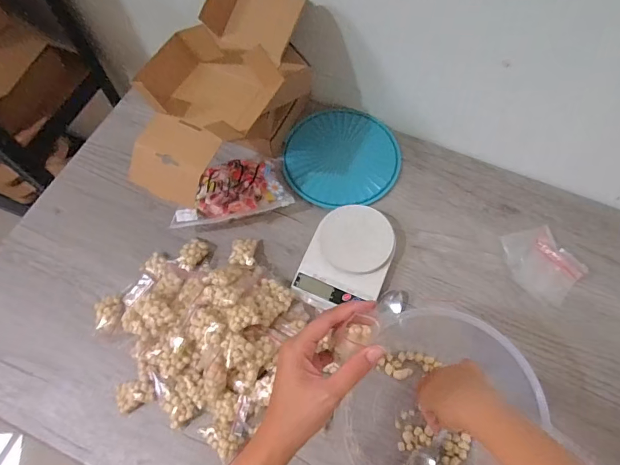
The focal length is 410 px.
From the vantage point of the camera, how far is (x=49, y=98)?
3.044 feet

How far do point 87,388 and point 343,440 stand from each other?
1.230 ft

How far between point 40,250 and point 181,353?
32.3 centimetres

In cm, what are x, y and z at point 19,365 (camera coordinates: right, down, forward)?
(-43.2, 19.8, 63.7)

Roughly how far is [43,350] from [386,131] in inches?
26.02

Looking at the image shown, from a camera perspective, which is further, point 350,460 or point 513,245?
point 513,245

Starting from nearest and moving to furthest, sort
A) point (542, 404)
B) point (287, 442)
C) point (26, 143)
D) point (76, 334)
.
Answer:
point (287, 442) → point (542, 404) → point (76, 334) → point (26, 143)

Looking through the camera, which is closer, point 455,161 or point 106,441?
point 106,441

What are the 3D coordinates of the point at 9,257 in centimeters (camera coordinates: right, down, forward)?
(-48.1, 4.0, 68.7)

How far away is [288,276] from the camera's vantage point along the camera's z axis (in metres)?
0.666

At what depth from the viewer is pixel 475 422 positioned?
38.8cm

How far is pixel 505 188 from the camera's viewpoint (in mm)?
716

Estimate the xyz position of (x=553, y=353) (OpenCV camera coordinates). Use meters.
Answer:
(0.375, 0.186, 0.619)

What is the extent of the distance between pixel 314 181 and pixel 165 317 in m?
0.322

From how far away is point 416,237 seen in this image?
2.246 feet

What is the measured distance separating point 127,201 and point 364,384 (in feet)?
1.593

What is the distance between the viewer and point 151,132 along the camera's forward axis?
553 millimetres

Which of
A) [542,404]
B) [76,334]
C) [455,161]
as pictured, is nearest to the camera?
[542,404]

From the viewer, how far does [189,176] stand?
22.19 inches

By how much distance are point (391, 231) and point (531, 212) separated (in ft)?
0.820

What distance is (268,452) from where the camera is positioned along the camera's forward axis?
334mm

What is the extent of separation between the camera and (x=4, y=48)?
82.3cm

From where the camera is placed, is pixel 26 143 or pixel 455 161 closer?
pixel 455 161
